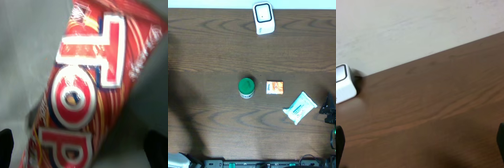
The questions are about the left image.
* **the red packet at (86, 93) lateral position vs fingertips:** Right: 0.5 cm
* **up-down alignment to the red packet at (86, 93), tool frame:** Up: 3.5 cm
